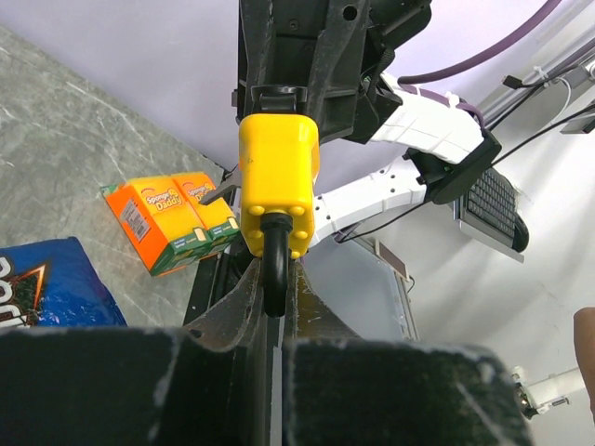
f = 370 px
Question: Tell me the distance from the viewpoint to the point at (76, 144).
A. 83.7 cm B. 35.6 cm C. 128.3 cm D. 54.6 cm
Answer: D. 54.6 cm

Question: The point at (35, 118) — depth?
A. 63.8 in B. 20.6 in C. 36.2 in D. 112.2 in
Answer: B. 20.6 in

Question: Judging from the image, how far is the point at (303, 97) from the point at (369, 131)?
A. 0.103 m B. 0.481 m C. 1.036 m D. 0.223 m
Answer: D. 0.223 m

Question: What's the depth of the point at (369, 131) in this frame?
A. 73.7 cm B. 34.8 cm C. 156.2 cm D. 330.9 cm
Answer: B. 34.8 cm

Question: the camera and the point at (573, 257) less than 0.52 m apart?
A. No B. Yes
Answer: A. No

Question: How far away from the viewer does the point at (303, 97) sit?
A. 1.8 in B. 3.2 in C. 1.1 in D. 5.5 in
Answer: D. 5.5 in

